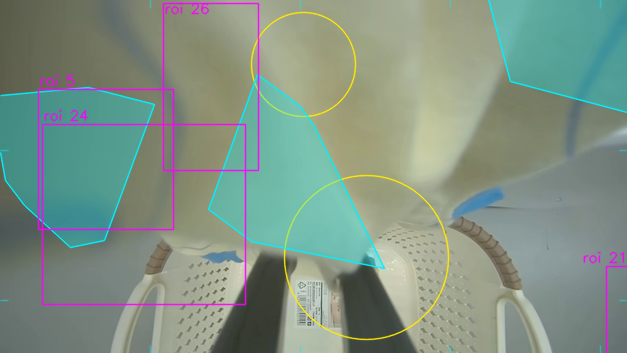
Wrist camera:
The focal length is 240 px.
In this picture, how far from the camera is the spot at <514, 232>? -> It's roughly 33.4 centimeters from the lens.
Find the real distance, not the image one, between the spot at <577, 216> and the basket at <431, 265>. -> The distance is about 29.1 centimeters.
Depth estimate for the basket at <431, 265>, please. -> Its depth is about 25.5 centimeters.
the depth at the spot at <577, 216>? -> 34.0 centimeters.
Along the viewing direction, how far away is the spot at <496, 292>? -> Depth: 18.4 centimeters.
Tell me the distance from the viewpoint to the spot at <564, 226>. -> Roughly 33.8 centimeters.
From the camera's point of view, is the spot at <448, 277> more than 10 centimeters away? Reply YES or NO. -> YES
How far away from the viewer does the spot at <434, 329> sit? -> Roughly 24.7 centimeters from the viewpoint.
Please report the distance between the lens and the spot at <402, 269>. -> Estimated at 30.2 centimeters.
